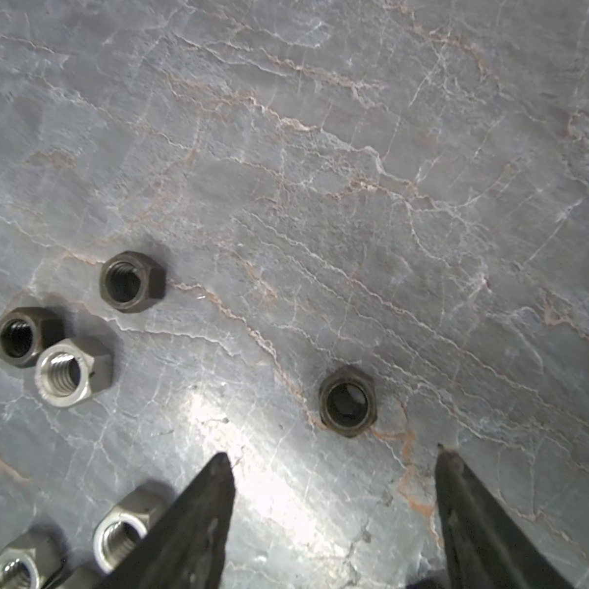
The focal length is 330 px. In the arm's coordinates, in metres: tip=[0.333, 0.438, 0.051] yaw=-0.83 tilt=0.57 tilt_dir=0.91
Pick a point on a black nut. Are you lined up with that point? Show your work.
Black nut: pixel (132, 283)
Where the gripper would land: (338, 434)
Offset right in the image ≈ -0.085 m
Offset up in the image ≈ 0.055 m
Image right, in the arm's axes = (cos(yaw), sin(yaw)) = (cos(-0.83), sin(-0.83)) = (0.675, -0.738)
Image up, in the arm's axes = (-sin(yaw), cos(yaw)) = (0.738, 0.675)
Move = offset right * image right + offset up * image up = -0.085 * (0.675, -0.738) + 0.055 * (0.738, 0.675) = (-0.017, 0.100) m
Target = tip + move = (0.333, 0.438) + (-0.017, 0.100) = (0.316, 0.538) m
Distance to move = sqrt((-0.017)^2 + 0.100^2) = 0.101 m
Lined up (within 0.02 m)? 0.101 >= 0.02, so no
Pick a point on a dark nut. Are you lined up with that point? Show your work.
Dark nut: pixel (348, 393)
Where the gripper would land: (338, 434)
Offset right in the image ≈ 0.004 m
Offset up in the image ≈ 0.016 m
Image right, in the arm's axes = (cos(yaw), sin(yaw)) = (cos(-0.83), sin(-0.83)) = (0.675, -0.738)
Image up, in the arm's axes = (-sin(yaw), cos(yaw)) = (0.738, 0.675)
Move = offset right * image right + offset up * image up = 0.004 * (0.675, -0.738) + 0.016 * (0.738, 0.675) = (0.015, 0.008) m
Target = tip + move = (0.333, 0.438) + (0.015, 0.008) = (0.348, 0.446) m
Distance to move = sqrt(0.015^2 + 0.008^2) = 0.017 m
Lined up (within 0.02 m)? 0.017 < 0.02, so yes
